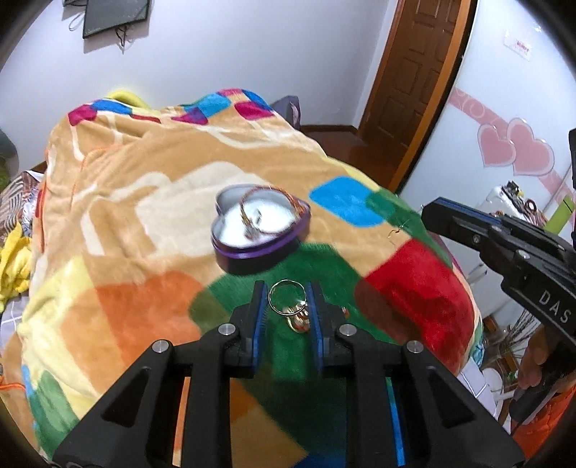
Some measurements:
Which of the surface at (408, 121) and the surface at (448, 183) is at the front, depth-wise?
The surface at (448, 183).

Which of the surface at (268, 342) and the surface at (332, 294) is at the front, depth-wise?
The surface at (268, 342).

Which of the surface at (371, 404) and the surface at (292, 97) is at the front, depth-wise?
The surface at (371, 404).

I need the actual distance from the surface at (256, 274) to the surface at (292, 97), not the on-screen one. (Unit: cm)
147.9 cm.

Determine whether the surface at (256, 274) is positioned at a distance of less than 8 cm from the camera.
No.

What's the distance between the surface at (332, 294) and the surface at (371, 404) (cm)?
14.7 cm.

